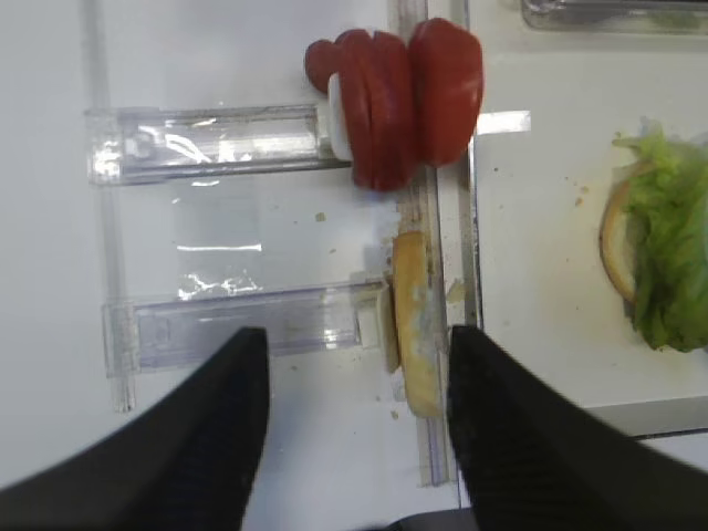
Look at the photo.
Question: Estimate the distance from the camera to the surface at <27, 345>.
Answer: 0.294m

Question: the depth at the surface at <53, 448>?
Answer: 0.297m

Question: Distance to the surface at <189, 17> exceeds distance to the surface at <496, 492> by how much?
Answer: 0.208m

